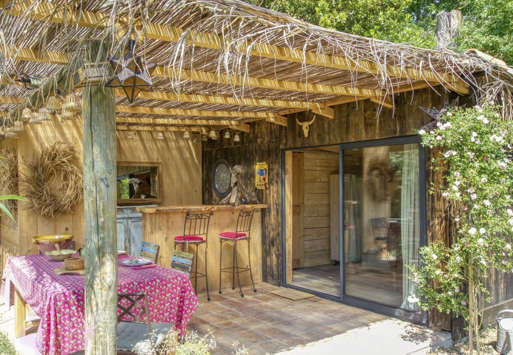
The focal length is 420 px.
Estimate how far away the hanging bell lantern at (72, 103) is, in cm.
302.9
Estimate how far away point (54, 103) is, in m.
3.389
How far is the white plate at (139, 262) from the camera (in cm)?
365.6
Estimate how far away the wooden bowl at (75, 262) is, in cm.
334.2
